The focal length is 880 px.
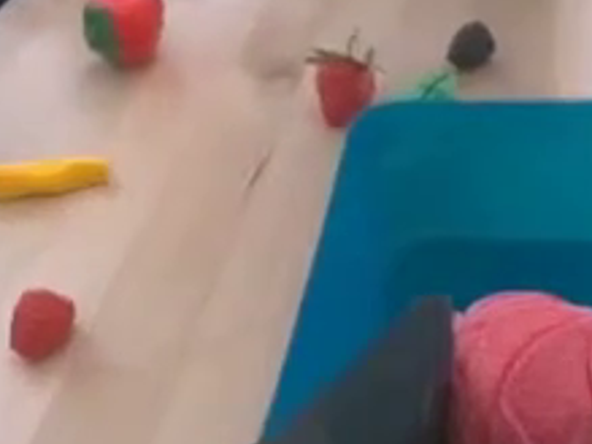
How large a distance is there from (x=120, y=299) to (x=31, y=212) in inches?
3.41

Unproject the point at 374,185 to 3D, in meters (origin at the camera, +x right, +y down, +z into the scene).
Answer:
(0.032, -0.015, 0.354)

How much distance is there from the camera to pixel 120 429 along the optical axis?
342 millimetres

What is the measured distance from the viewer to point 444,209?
1.180ft

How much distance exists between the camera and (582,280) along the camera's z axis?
13.89 inches

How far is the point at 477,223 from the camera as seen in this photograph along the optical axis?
1.185 ft

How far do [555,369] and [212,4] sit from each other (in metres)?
0.55

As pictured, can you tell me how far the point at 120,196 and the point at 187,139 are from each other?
0.05 m

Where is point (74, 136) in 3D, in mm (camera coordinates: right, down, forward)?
(-116, -46, 501)

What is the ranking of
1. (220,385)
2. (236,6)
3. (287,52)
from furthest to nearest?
1. (236,6)
2. (287,52)
3. (220,385)

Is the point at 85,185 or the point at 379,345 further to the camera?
the point at 85,185

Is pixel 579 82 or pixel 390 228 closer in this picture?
pixel 390 228

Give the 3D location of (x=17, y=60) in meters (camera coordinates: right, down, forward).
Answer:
(-0.168, -0.100, 0.583)

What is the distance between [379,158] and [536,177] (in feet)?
0.21

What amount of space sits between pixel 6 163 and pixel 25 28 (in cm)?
15.8

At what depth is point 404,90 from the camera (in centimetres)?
48.4

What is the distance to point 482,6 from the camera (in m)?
0.55

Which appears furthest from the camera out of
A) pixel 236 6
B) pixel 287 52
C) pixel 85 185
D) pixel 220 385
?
pixel 236 6

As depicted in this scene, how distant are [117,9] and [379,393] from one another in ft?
1.58

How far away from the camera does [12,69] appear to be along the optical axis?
1.883ft

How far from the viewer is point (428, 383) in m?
0.08

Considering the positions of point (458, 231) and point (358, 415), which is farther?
point (458, 231)

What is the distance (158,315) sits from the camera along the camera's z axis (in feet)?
1.26
